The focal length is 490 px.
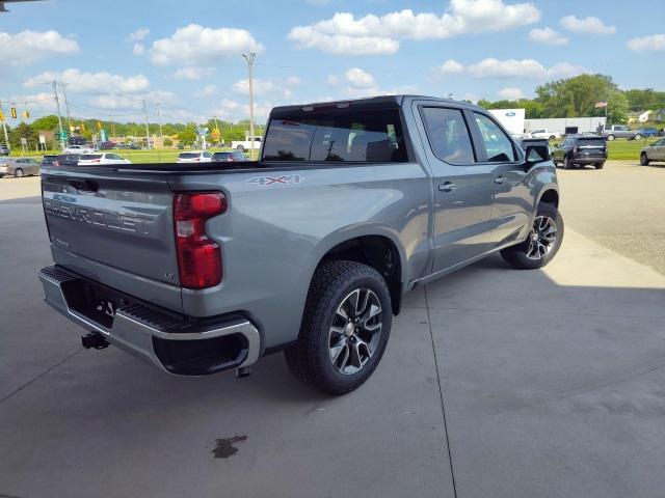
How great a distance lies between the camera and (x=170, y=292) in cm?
231

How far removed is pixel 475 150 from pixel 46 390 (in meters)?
3.80

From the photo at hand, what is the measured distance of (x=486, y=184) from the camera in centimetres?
433

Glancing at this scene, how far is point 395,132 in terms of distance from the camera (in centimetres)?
367

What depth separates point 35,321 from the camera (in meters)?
4.57

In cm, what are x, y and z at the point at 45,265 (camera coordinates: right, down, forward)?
(-389, 22, 666)

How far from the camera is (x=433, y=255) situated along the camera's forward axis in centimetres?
382

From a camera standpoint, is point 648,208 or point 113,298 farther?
point 648,208

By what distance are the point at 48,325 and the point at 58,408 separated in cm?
167

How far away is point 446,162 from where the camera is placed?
3.85 metres

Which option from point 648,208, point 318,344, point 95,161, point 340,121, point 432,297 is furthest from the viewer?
point 95,161

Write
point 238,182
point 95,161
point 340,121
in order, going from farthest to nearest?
1. point 95,161
2. point 340,121
3. point 238,182

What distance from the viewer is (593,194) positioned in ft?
44.1

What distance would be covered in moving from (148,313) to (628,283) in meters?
4.94

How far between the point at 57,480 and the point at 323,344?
57.9 inches

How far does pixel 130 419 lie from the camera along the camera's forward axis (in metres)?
2.92

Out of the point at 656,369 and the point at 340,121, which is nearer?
the point at 656,369

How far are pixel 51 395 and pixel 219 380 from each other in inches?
42.3

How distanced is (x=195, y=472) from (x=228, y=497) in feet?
0.87

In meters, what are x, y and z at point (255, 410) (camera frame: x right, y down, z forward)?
(-0.47, 0.98, 3.00)

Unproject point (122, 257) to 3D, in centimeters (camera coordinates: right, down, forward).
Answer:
(-109, 5, 256)

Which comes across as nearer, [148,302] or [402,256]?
[148,302]

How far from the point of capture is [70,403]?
3.12 metres
